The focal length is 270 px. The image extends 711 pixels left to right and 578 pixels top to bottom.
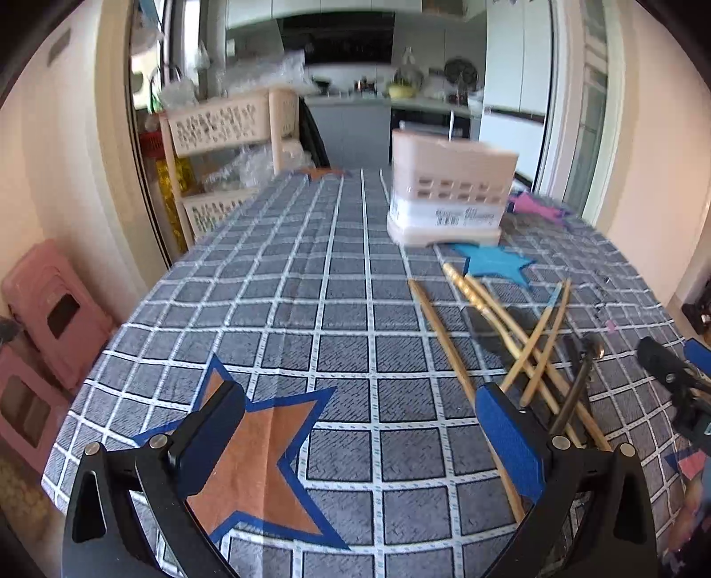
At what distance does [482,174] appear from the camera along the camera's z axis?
26.9cm

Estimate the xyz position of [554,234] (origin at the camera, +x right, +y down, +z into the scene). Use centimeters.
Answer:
(35.7, -12.8, 39.5)

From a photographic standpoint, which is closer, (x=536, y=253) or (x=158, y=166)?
(x=536, y=253)

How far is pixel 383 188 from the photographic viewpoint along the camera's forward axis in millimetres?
502

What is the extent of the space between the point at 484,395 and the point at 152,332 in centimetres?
28.0

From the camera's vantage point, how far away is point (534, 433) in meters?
0.066

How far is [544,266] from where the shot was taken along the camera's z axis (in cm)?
30.5

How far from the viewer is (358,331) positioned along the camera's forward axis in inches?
8.72

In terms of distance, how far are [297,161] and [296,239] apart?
1.576 ft

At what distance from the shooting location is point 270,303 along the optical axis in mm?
247

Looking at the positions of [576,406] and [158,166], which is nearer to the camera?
[576,406]

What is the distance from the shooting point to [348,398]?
17.5cm

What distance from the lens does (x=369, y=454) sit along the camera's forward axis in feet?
0.476

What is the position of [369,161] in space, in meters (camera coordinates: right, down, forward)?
(0.080, -1.053, 1.832)

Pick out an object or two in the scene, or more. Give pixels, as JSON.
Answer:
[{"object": "beige basket rack", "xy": [231, 150]}]

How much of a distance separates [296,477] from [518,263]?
1.105 ft

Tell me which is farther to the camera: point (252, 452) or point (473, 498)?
point (252, 452)

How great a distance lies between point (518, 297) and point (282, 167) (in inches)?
26.28
